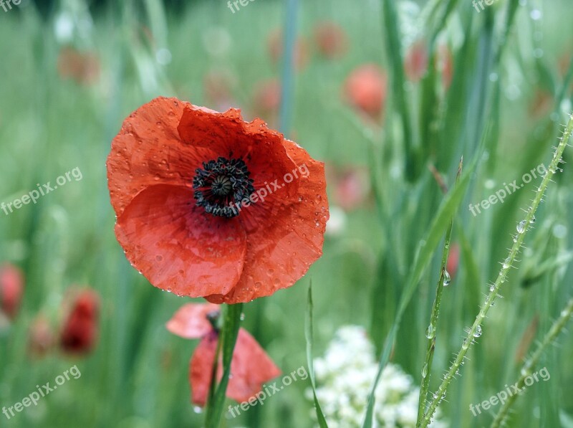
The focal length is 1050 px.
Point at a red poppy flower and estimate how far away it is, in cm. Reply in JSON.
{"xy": [215, 203], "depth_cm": 33.8}
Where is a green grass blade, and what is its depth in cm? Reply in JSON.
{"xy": [310, 358], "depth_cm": 30.4}
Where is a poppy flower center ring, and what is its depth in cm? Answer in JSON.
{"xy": [222, 186], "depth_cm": 33.9}
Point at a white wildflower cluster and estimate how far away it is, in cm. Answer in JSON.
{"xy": [357, 383], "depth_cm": 39.1}
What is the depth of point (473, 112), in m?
0.402
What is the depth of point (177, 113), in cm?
31.4
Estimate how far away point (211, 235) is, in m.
0.333
